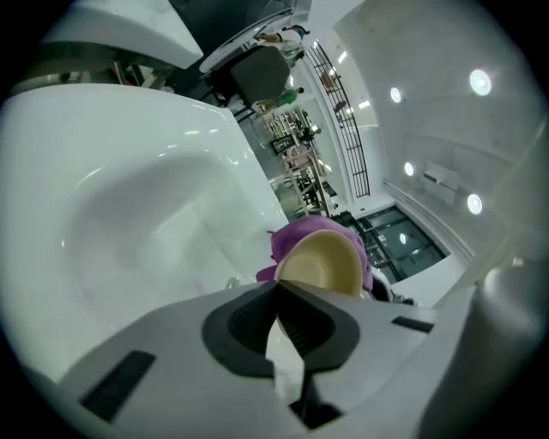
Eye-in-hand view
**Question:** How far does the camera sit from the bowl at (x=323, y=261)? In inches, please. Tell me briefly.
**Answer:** From the viewpoint of this photo, the bowl at (x=323, y=261) is 5 inches away.

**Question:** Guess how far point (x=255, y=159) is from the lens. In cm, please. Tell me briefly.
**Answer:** In this image, the depth of point (x=255, y=159) is roughly 30 centimeters.

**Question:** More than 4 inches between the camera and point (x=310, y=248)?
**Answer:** Yes

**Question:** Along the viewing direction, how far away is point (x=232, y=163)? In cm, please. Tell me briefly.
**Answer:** In camera coordinates, point (x=232, y=163) has a depth of 22 centimeters.

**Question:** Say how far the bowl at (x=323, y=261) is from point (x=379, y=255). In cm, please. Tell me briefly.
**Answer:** Between the bowl at (x=323, y=261) and point (x=379, y=255), the distance is 515 centimeters.

